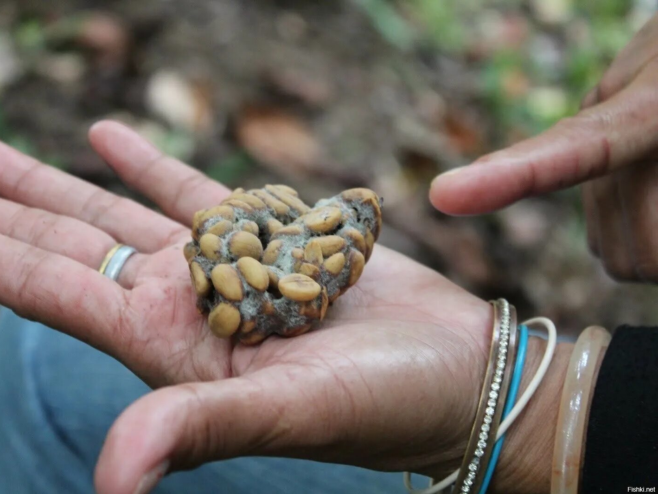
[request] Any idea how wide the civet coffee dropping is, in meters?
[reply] 0.048 m.
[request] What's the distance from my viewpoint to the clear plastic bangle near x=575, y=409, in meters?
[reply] 0.305 m.
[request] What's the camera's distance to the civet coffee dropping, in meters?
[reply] 0.331 m.
